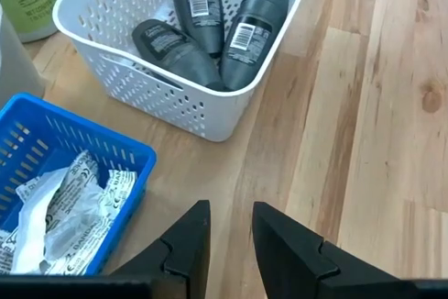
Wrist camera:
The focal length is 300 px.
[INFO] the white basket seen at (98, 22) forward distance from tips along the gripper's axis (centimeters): 17
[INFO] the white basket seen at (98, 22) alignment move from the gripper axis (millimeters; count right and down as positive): -97, -84
